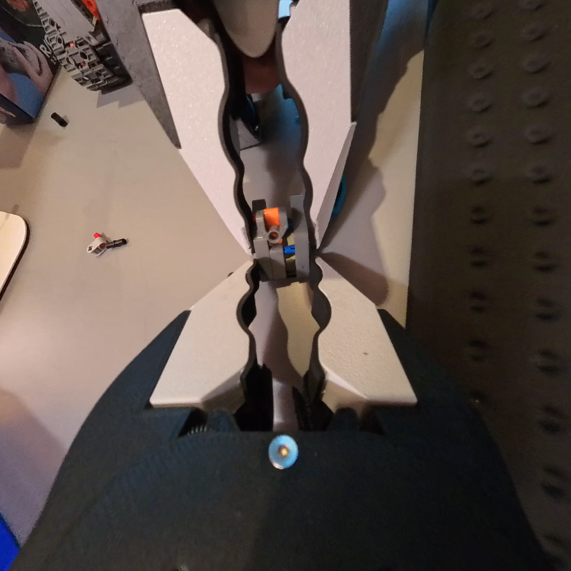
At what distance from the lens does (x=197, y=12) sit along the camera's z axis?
90 millimetres

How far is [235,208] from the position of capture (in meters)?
0.121

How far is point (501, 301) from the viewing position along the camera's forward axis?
0.107 meters

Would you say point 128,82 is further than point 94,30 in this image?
Yes

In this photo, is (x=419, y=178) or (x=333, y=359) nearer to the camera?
(x=333, y=359)

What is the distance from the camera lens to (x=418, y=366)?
2.80 inches

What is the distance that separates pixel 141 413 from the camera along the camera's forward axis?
0.196ft

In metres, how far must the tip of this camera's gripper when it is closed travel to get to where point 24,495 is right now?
0.246

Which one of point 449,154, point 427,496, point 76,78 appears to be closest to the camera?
point 427,496

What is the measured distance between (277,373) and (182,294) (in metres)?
0.089

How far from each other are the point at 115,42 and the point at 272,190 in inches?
4.10

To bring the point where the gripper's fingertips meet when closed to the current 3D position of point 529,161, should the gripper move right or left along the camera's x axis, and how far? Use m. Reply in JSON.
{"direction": "right", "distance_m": 0.118}

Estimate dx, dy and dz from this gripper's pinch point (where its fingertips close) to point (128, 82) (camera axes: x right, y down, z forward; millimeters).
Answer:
(-162, -195, 96)

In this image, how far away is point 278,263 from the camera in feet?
0.456

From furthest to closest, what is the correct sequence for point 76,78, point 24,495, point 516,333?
point 76,78
point 24,495
point 516,333

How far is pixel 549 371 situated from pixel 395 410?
0.087m

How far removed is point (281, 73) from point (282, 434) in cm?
11.9

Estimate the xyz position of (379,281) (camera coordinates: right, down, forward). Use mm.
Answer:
(55, -3, 141)

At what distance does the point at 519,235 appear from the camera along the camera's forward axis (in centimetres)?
11.1

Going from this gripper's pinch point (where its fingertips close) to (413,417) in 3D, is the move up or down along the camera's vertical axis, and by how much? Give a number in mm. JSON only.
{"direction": "down", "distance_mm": 48}

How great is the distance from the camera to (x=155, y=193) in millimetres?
204

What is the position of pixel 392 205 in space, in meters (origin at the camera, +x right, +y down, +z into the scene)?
(0.067, -0.050, 0.149)

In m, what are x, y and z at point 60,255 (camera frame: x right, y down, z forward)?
(-0.203, -0.027, 0.216)

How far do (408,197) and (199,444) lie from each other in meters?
0.161

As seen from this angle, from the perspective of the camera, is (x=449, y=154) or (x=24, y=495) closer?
(x=449, y=154)

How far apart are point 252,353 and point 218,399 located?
0.053 feet

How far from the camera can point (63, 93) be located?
27.6cm
